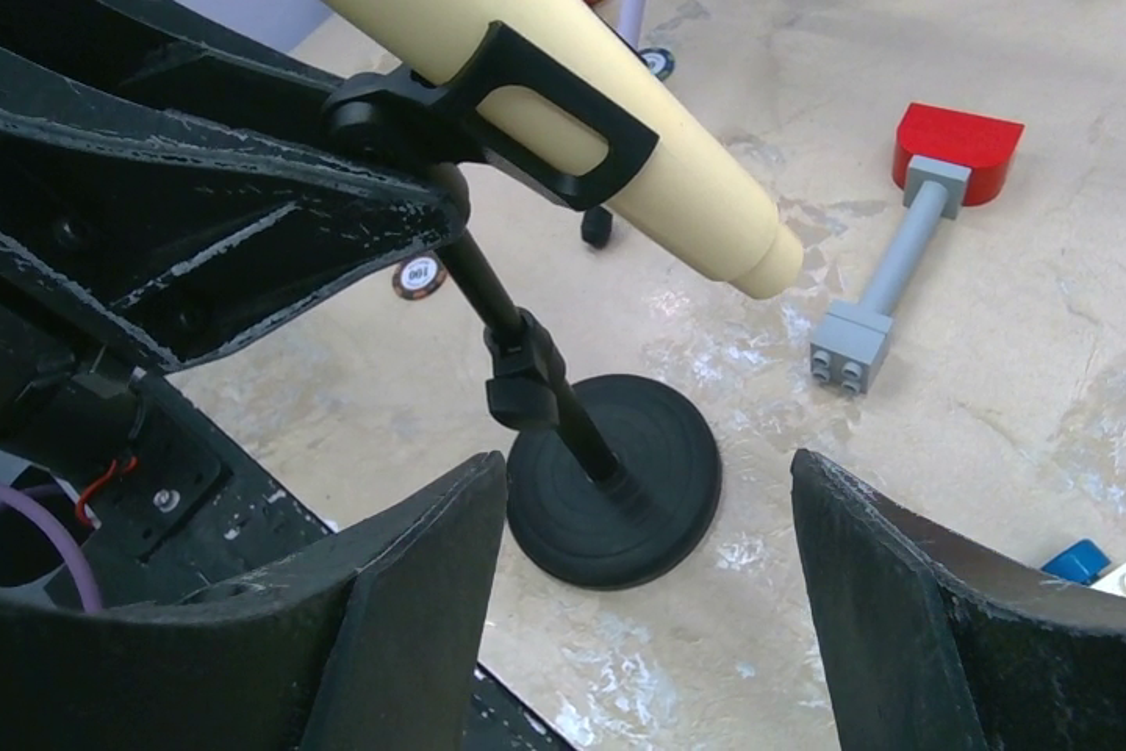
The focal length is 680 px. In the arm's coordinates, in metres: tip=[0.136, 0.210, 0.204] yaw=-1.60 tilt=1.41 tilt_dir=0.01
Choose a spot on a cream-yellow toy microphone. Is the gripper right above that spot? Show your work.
Cream-yellow toy microphone: at (695, 204)
Where the gripper would land: (745, 672)
Offset right in the picture ≈ 0.018 m, ignoring height (the point only appears left of the landing spot because of the viewpoint)
Offset up in the picture ≈ 0.071 m
Picture right, in the arm's axes = (cos(yaw), sin(yaw)) = (cos(-1.60), sin(-1.60)) = (-0.029, -1.000)
Picture up, in the arm's axes = (-sin(yaw), cos(yaw)) = (1.000, -0.029)
Move = offset right × picture right + offset up × picture up = 0.018 × (-0.029, -1.000) + 0.071 × (1.000, -0.029) = (0.070, -0.020) m
Target = tip + move = (0.136, 0.210) + (0.070, -0.020) = (0.206, 0.190) m
Distance to move = √(0.070² + (-0.020)²) = 0.073 m
Lined up (within 0.02 m)? 0.073 ≥ 0.02, so no
